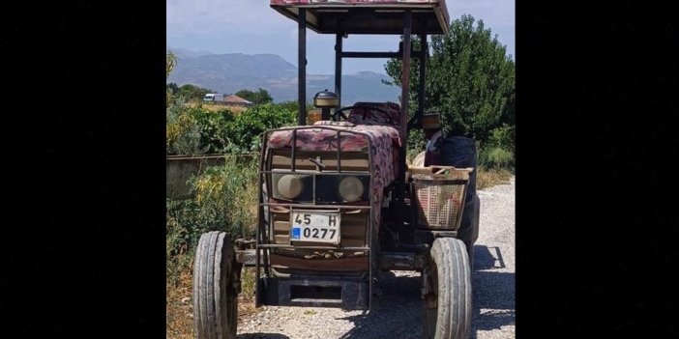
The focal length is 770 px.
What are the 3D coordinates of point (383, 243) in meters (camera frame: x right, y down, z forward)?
(0.35, 0.59, 6.12)

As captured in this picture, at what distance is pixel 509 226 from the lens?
1147 cm

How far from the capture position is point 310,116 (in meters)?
6.90

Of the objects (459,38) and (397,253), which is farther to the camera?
(459,38)

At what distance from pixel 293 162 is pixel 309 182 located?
16 cm

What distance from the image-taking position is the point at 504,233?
1090 centimetres

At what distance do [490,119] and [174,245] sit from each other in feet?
41.6

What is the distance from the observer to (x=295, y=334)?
5.93 metres

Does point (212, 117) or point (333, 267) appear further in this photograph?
point (212, 117)

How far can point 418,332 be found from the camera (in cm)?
605

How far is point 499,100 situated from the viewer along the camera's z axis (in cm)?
1900

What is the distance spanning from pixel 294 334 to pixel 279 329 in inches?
6.5

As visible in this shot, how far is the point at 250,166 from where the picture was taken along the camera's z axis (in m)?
9.84

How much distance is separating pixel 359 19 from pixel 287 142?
2.69 metres

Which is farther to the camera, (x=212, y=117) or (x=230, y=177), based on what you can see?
(x=212, y=117)

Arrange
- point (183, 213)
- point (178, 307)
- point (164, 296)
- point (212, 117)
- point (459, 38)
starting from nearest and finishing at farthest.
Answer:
1. point (164, 296)
2. point (178, 307)
3. point (183, 213)
4. point (212, 117)
5. point (459, 38)

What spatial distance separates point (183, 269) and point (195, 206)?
124 centimetres

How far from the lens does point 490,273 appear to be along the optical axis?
8.20m

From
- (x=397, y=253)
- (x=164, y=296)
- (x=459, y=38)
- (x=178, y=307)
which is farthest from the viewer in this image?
(x=459, y=38)

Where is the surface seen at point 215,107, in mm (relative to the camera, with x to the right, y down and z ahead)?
(-3296, -1642, 20406)

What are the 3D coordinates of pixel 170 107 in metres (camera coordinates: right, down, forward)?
(-2.25, -0.83, 10.26)

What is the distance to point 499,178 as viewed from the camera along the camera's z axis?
59.1 ft

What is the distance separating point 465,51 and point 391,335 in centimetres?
1378
